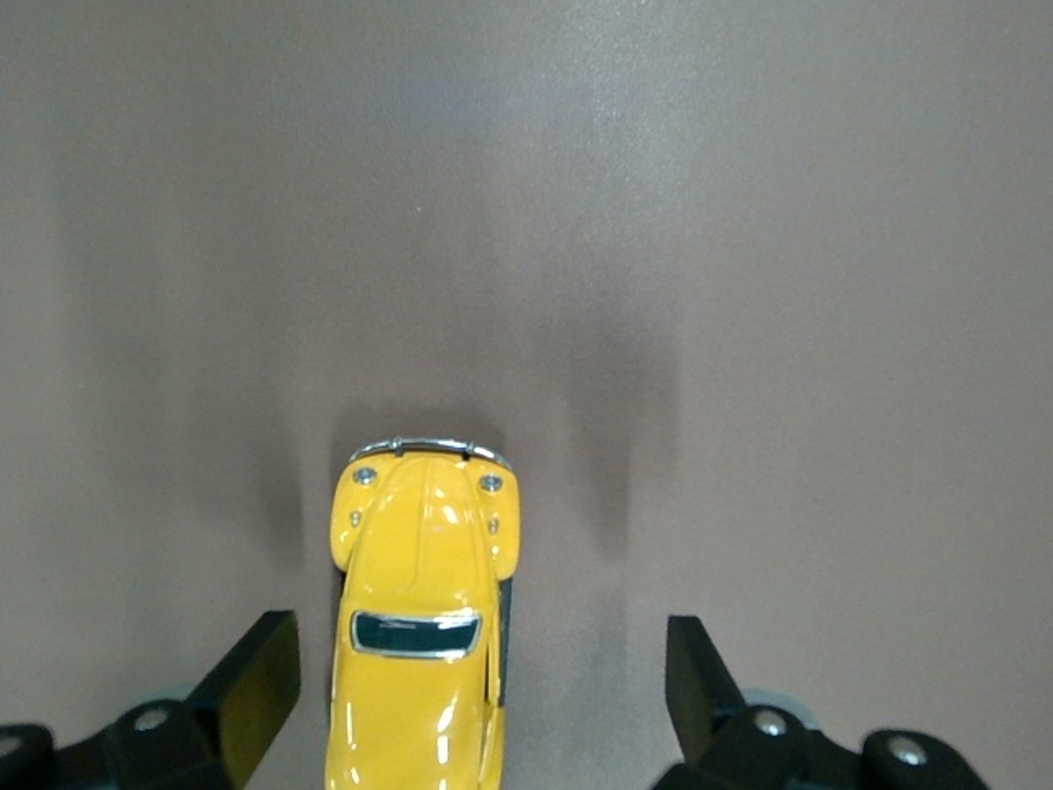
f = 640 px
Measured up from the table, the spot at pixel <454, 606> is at 29 millimetres.
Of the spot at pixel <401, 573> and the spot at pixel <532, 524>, the spot at pixel <532, 524> is lower.
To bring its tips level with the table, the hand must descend 15 millimetres.
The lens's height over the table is 173 millimetres.
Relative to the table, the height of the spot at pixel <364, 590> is 27 millimetres.
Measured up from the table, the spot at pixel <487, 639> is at 28 millimetres.
